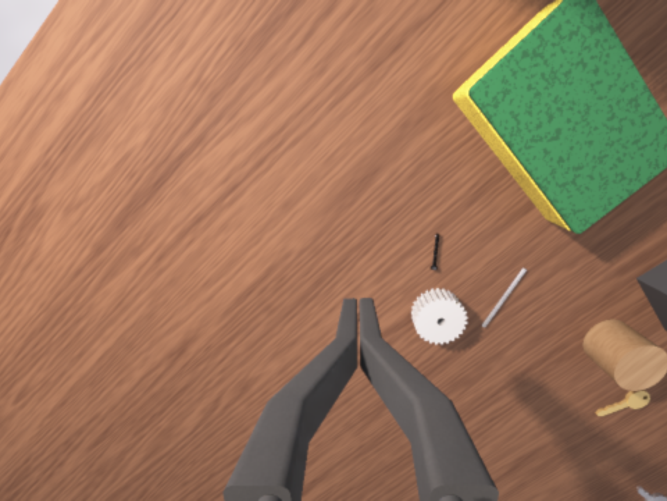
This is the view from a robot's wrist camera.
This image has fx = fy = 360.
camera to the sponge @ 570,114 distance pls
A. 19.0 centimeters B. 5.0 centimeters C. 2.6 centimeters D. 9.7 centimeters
A.
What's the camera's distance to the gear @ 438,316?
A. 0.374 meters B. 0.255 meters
B.
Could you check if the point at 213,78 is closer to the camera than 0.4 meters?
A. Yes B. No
A.
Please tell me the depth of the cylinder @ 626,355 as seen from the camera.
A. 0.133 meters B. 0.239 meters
B.
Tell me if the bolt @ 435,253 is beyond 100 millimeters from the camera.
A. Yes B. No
A.
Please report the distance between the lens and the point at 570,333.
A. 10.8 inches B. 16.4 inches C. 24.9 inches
A.
